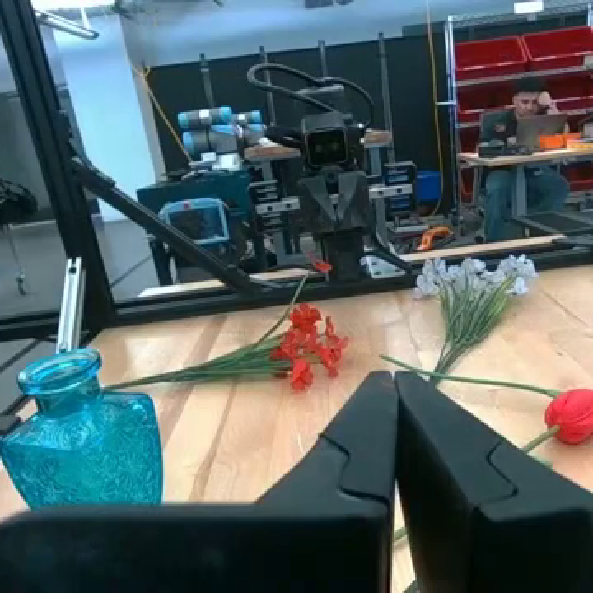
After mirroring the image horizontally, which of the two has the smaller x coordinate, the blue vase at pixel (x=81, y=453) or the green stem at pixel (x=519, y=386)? The green stem.
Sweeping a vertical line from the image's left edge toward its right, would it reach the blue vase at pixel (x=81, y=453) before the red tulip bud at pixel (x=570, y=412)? Yes.
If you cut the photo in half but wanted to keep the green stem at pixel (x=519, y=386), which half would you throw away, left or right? Left.
